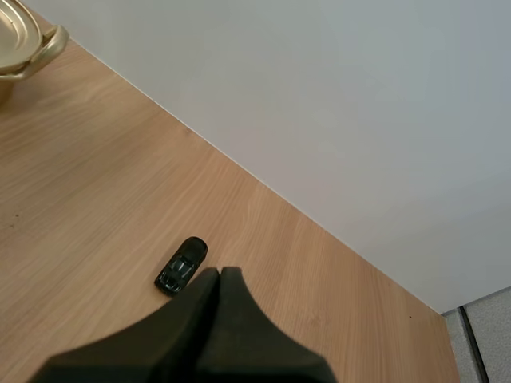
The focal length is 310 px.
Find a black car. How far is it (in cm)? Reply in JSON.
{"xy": [178, 271], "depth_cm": 29.2}
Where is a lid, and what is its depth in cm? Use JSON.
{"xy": [20, 33], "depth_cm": 29.6}
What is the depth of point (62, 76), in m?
0.38
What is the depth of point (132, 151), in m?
0.37
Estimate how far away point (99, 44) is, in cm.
42.7
